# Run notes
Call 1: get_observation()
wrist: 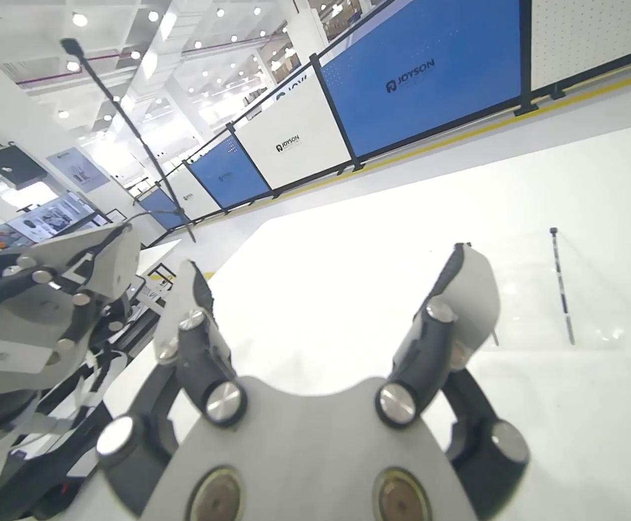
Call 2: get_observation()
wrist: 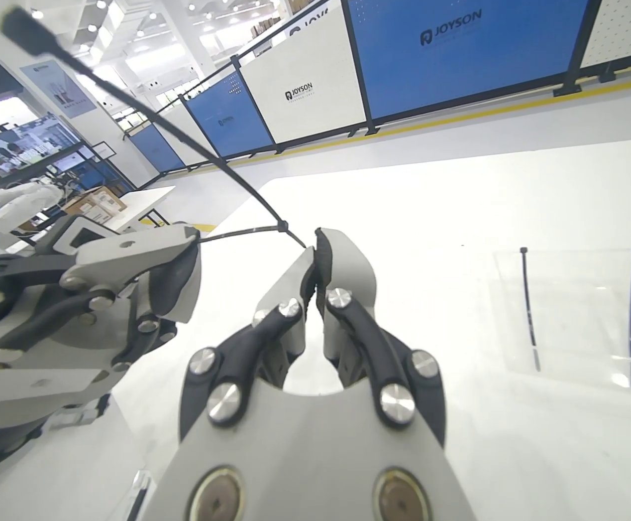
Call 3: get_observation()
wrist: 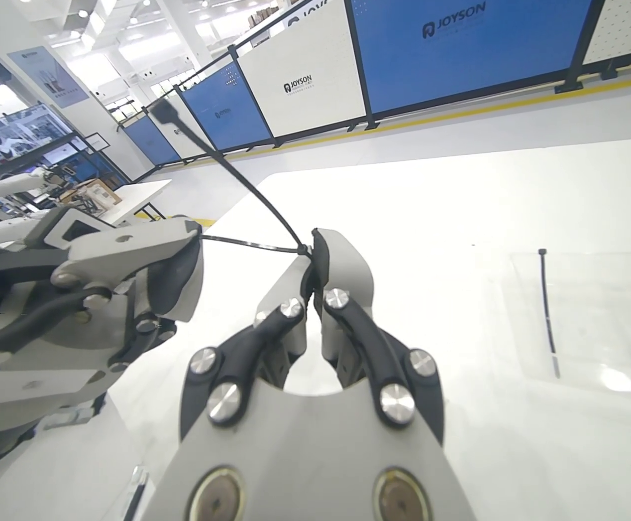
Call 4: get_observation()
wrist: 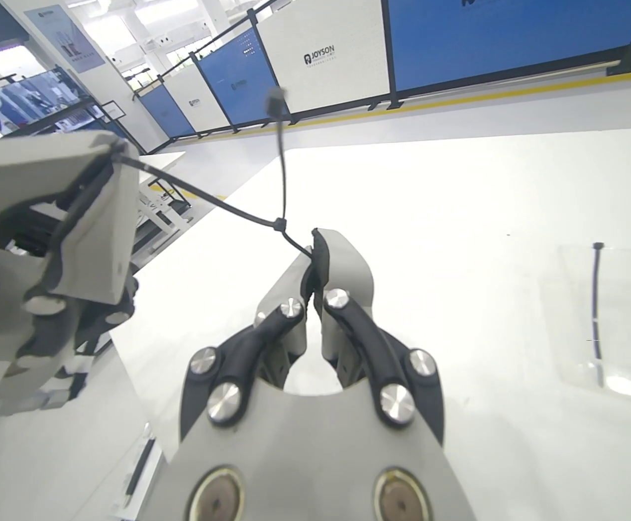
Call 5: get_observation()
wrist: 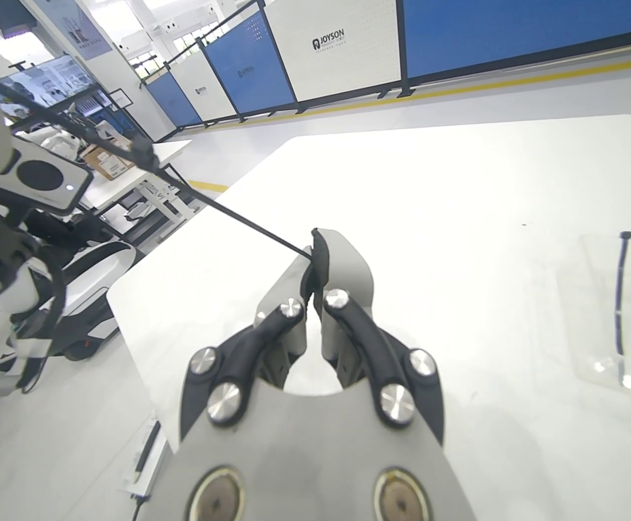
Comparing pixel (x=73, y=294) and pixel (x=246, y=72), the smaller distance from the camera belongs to pixel (x=73, y=294).
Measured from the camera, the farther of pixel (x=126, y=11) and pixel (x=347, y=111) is pixel (x=126, y=11).
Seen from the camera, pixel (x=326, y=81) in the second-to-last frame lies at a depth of 1.98 meters.
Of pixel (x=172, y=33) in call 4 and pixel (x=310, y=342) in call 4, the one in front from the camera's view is pixel (x=310, y=342) in call 4.
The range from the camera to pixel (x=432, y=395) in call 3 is 0.06 meters.
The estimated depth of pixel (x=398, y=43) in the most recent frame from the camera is 1.61 meters.
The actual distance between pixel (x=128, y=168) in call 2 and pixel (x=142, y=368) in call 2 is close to 4.86 meters.
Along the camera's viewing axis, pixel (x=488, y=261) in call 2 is 0.24 meters out.
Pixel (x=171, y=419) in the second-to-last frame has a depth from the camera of 0.26 meters.
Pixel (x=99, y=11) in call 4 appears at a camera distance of 3.13 meters.
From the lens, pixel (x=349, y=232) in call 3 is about 0.36 meters away.
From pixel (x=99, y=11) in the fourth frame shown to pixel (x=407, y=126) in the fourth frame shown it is 4.87 meters.
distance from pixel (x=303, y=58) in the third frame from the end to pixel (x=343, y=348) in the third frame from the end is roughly 2.45 meters
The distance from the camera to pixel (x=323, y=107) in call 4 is 2.21 meters.
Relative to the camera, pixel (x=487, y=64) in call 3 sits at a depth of 1.29 meters.
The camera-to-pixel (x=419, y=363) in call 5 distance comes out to 0.07 meters.
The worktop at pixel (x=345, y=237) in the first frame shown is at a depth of 0.44 meters.
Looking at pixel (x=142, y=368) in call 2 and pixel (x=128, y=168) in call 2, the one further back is pixel (x=128, y=168) in call 2.
